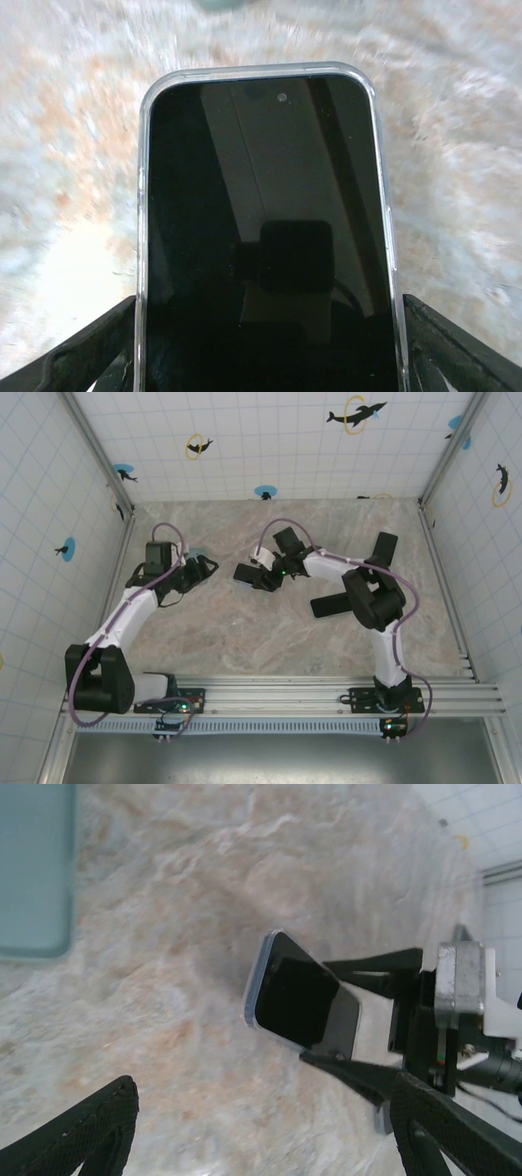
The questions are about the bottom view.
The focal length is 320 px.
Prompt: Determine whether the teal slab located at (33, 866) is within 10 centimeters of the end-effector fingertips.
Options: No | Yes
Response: No

